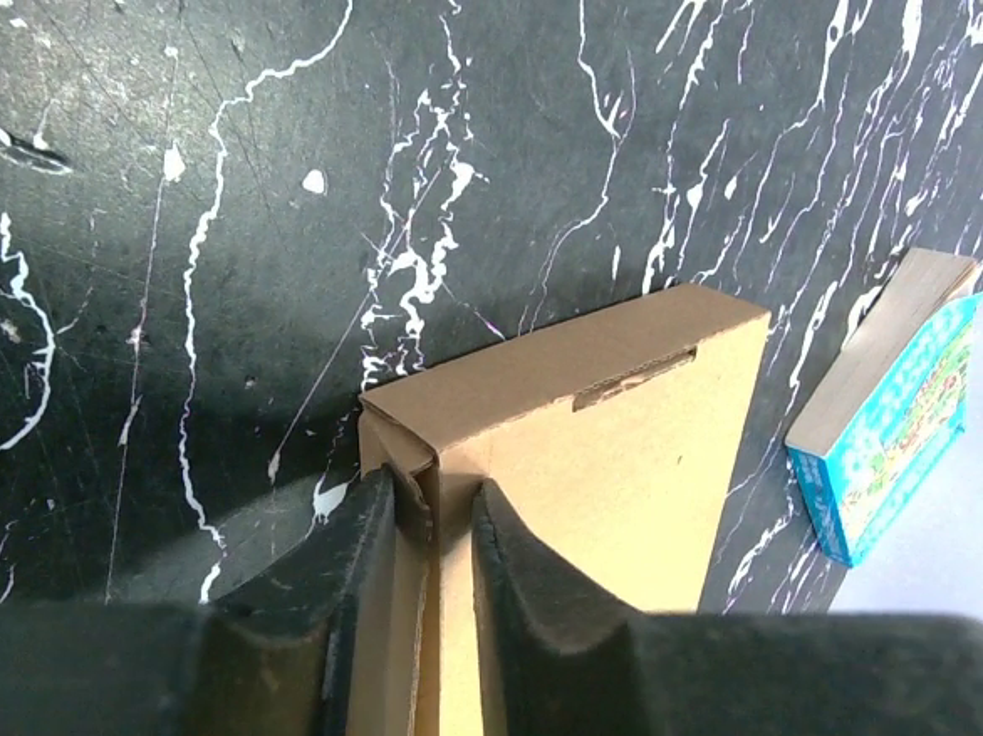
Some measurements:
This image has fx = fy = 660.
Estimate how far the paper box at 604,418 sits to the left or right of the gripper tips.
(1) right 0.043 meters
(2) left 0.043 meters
1
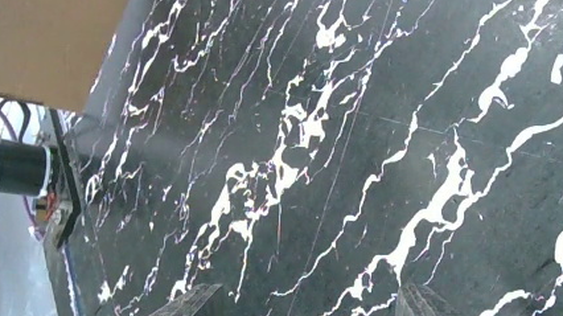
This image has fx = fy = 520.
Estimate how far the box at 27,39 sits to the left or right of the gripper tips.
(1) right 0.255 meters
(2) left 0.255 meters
2
